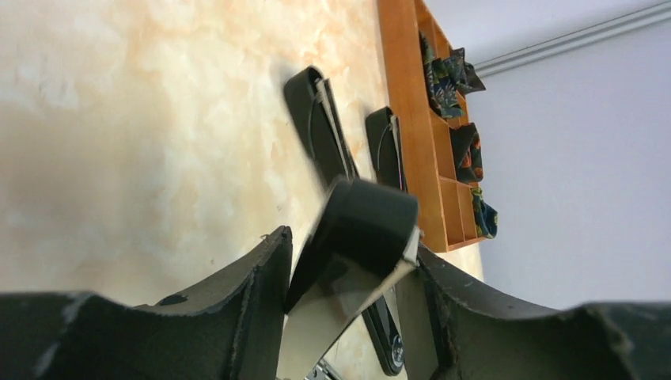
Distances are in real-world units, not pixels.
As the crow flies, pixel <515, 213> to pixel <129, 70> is 82.1 centimetres.
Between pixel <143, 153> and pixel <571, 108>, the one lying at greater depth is pixel <571, 108>.
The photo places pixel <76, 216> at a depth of 13.4 centimetres.
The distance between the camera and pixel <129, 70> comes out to 16.1 centimetres.
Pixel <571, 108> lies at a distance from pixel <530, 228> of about 28.0 centimetres.
